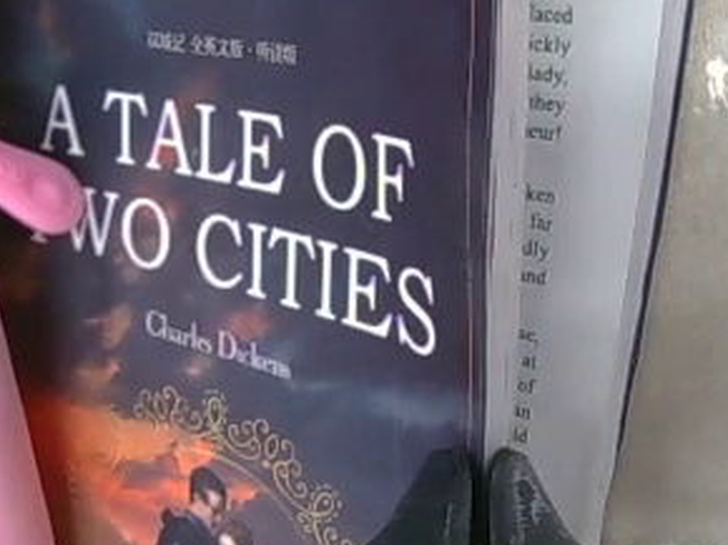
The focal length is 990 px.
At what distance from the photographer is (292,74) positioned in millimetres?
169

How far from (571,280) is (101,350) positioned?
96 millimetres

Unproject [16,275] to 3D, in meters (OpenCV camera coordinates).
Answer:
(-0.072, 0.001, 0.218)

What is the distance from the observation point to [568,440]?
0.595ft

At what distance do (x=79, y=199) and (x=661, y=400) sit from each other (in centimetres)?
11.9

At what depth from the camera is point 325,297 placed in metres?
0.169

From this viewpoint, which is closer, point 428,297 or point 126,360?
point 428,297

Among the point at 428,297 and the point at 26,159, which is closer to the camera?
the point at 428,297

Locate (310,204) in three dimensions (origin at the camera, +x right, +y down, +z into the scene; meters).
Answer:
(-0.009, -0.011, 0.169)

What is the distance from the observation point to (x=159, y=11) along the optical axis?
0.186 m

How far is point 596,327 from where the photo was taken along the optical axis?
178 millimetres

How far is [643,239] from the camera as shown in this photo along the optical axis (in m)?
0.175

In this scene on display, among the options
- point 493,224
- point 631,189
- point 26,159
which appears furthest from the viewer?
point 26,159

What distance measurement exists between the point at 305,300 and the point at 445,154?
3.9 cm

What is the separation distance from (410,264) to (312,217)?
0.071 ft

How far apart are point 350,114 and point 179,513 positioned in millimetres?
90

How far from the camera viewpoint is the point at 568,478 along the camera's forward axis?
0.597 feet

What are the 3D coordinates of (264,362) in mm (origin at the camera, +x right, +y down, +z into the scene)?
(-17, 16, 180)

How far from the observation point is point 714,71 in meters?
0.166

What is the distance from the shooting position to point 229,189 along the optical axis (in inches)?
7.11

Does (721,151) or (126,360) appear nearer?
(721,151)

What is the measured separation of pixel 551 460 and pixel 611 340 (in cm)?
2.6

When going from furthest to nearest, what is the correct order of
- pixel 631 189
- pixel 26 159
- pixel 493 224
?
pixel 26 159, pixel 631 189, pixel 493 224
